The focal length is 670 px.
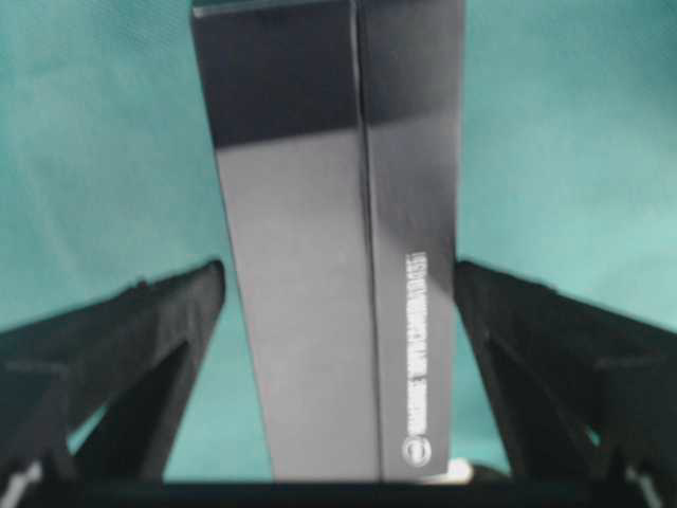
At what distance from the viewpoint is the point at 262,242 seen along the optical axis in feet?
0.489

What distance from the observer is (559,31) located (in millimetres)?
221

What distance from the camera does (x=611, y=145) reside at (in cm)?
25.1

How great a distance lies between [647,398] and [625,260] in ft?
0.710

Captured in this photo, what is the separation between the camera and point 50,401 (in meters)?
0.089

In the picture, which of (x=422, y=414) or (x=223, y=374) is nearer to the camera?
(x=422, y=414)

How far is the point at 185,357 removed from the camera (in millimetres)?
141

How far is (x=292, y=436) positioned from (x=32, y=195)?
4.64 inches

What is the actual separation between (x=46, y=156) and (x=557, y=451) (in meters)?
0.174

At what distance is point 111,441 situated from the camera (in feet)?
0.416

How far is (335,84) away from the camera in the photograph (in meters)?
0.132

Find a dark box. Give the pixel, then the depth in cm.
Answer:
(340, 242), 15.2 cm

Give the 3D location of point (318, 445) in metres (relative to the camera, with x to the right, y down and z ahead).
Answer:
(-0.002, 0.054, 0.186)

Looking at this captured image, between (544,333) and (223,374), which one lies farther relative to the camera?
(223,374)

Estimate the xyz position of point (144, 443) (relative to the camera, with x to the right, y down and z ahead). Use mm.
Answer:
(-34, 37, 126)

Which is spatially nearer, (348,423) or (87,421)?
(87,421)

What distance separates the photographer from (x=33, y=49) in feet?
0.641
